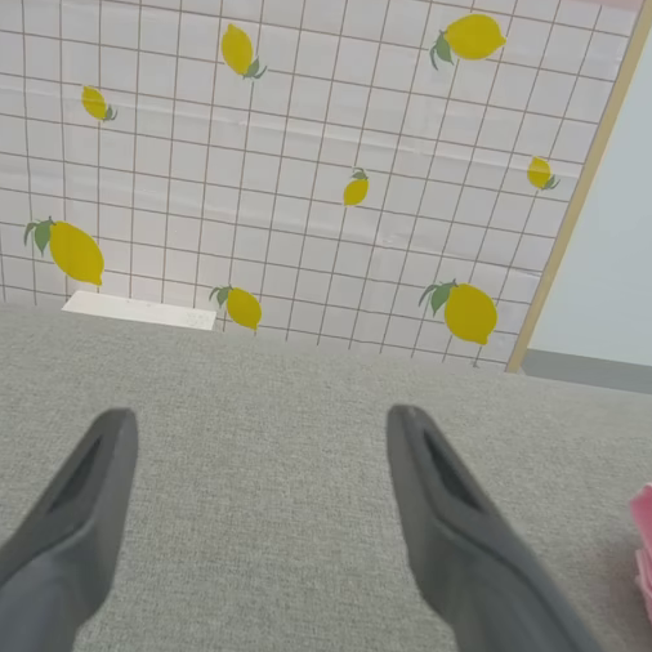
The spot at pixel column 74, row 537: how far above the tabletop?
13.2 centimetres
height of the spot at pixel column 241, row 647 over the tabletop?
0.0 centimetres
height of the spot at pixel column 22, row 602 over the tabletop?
13.1 centimetres
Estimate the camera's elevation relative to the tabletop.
19.2 centimetres
